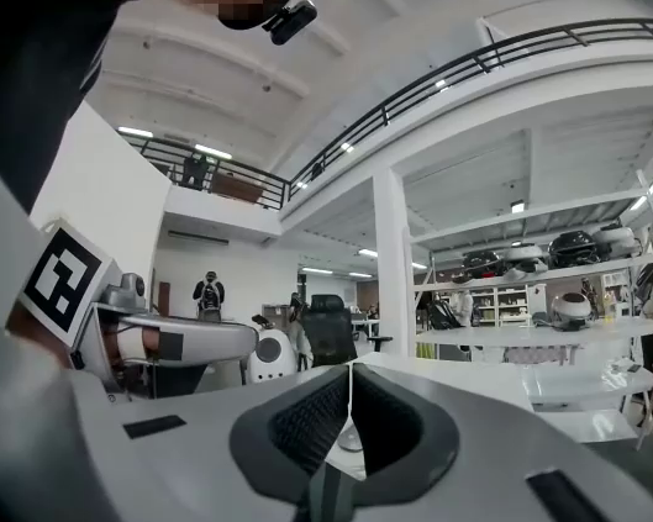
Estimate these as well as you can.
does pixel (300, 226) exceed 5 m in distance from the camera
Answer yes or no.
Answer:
no
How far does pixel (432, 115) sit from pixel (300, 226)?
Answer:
2.43 m
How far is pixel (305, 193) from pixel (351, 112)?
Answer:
2.76 m
